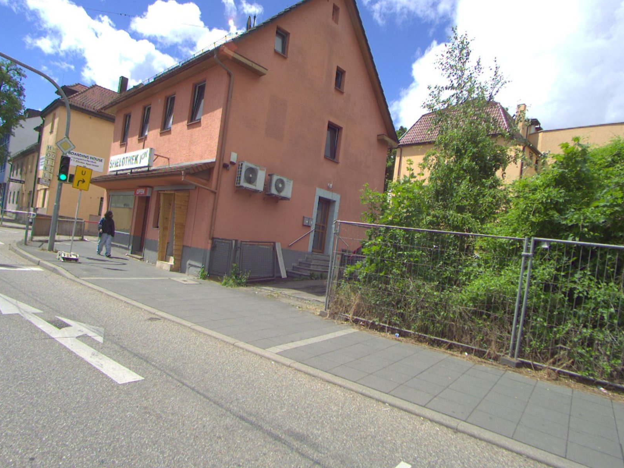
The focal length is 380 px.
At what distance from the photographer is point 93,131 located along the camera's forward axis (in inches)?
1101

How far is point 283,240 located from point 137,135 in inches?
317

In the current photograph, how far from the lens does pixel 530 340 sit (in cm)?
596

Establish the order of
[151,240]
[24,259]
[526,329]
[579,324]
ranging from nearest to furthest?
[579,324] < [526,329] < [24,259] < [151,240]

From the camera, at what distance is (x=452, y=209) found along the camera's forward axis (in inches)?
339

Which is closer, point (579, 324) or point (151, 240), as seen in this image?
point (579, 324)

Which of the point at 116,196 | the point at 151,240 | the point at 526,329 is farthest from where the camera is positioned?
the point at 116,196

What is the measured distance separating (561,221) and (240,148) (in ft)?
29.1

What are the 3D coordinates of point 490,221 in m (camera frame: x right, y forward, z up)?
(3.74, 8.18, 0.25)

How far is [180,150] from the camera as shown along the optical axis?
13247 millimetres

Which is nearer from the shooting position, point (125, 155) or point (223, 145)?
point (223, 145)

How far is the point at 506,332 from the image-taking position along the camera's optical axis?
6.20 metres

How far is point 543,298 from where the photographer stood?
617 centimetres

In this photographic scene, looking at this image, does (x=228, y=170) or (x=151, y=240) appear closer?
(x=228, y=170)

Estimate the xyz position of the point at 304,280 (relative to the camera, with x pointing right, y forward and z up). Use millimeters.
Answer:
(-260, 12985, -1536)

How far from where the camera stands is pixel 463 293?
795 centimetres

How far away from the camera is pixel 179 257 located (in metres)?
12.2

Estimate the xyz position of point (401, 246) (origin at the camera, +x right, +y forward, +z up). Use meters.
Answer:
(1.87, 8.14, -0.26)

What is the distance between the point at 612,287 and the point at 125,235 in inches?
627

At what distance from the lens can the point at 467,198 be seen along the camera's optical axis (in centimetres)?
860

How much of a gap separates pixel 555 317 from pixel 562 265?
2.74ft

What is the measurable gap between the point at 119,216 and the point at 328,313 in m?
12.8

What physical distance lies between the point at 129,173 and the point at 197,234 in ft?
18.2
